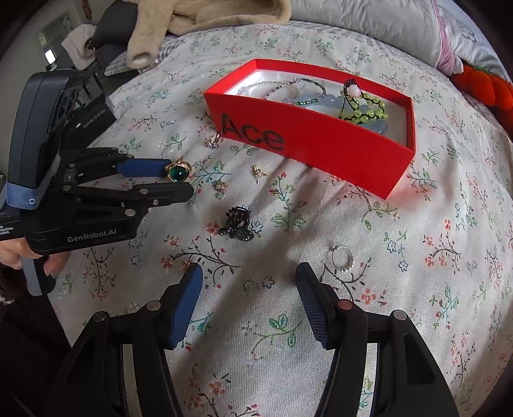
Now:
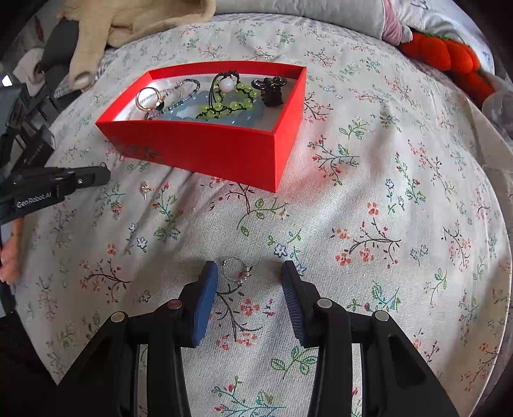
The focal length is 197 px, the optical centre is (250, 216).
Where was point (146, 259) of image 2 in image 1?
[260, 244]
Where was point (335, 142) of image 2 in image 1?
[420, 166]
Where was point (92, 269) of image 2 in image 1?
[183, 247]
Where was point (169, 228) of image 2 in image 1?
[290, 216]
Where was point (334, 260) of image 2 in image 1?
[424, 261]
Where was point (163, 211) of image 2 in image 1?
[282, 198]
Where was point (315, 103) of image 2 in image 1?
hidden
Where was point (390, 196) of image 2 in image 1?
[457, 216]
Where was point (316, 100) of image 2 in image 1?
hidden
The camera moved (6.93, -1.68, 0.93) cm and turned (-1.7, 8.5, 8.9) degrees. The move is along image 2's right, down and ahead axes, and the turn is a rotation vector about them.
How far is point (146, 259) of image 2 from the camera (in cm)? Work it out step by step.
In image 1: (260, 244)
Lens distortion: too large to triangulate
Estimated depth ≈ 13.2 cm
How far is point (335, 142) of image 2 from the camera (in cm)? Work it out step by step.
In image 1: (420, 166)
Lens distortion: too large to triangulate
Estimated depth ≈ 15.8 cm
